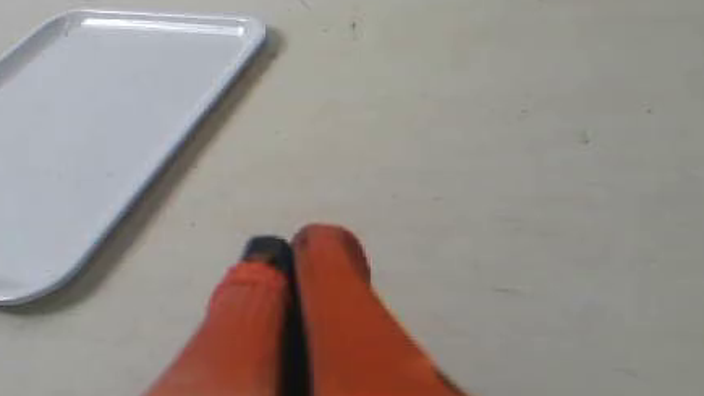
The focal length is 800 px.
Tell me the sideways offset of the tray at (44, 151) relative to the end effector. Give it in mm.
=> left by 143 mm
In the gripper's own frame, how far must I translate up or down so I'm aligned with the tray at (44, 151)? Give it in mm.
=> down by 133 mm
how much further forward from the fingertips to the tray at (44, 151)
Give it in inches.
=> around 13 in
